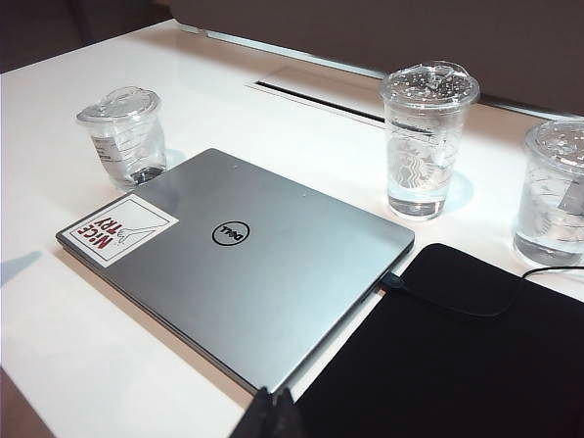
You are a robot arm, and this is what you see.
### Is the thin silver-grey laptop less than 31 inches from the gripper's fingertips?
yep

### How much further along its pointing direction must the tool tip go to reach the level of the wet lid near (437, 83)?
15.3 inches or so.

### Is the wet lid near (437, 83) left or right of the robot hand?
The wet lid near (437, 83)? right.

